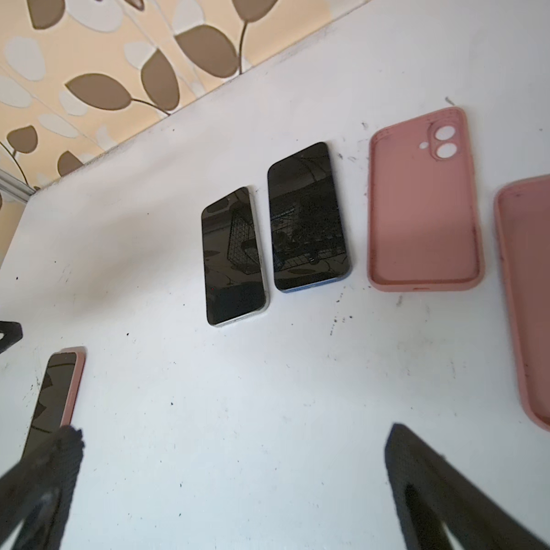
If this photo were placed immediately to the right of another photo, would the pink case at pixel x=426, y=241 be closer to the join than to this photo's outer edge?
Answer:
no
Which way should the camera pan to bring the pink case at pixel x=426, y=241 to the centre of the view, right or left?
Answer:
right
